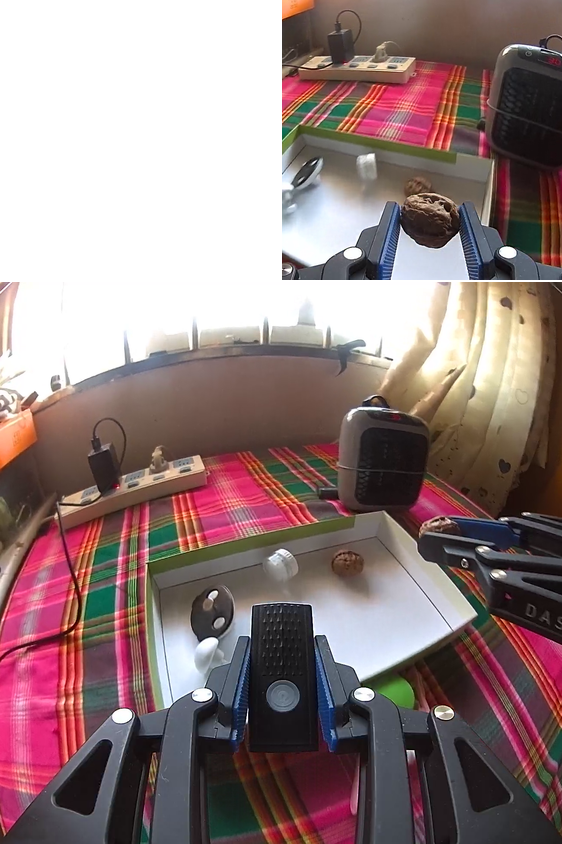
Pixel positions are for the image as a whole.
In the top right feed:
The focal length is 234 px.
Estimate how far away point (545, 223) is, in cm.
20.3
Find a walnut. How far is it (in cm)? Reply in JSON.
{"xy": [429, 220], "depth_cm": 10.6}
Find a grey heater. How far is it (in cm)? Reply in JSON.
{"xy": [543, 106], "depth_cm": 20.7}
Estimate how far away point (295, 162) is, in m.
0.258
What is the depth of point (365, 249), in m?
0.081
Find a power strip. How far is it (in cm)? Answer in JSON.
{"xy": [358, 68], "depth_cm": 40.8}
